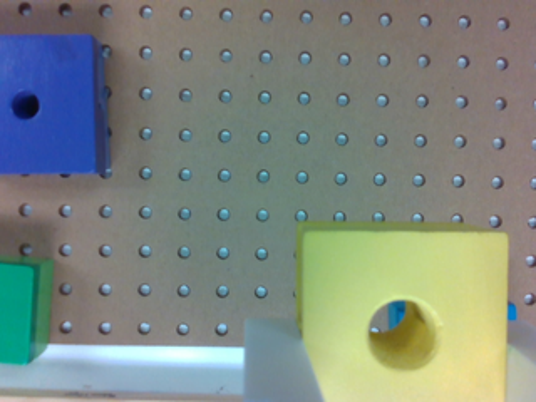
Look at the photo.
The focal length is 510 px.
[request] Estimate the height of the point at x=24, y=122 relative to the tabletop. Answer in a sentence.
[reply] Measured up from the tabletop, the point at x=24, y=122 is at 3.0 cm.
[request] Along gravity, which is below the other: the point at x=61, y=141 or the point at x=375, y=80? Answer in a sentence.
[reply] Of the point at x=61, y=141 and the point at x=375, y=80, the point at x=375, y=80 is lower.
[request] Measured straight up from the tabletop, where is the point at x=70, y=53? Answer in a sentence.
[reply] The point at x=70, y=53 is 3.0 cm above the tabletop.
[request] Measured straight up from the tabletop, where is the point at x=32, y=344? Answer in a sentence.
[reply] The point at x=32, y=344 is 2.3 cm above the tabletop.
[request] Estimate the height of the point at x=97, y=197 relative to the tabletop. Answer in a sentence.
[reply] The point at x=97, y=197 is 0.0 cm above the tabletop.
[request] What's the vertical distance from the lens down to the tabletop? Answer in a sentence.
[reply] The lens's height over the tabletop is 33.4 cm.
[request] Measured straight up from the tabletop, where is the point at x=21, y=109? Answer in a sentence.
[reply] Measured up from the tabletop, the point at x=21, y=109 is at 2.1 cm.
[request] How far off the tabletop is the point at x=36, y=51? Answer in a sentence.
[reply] Measured up from the tabletop, the point at x=36, y=51 is at 3.0 cm.
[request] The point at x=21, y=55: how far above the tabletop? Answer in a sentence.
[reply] Measured up from the tabletop, the point at x=21, y=55 is at 3.0 cm.
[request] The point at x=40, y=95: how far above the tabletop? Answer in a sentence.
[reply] Measured up from the tabletop, the point at x=40, y=95 is at 3.0 cm.
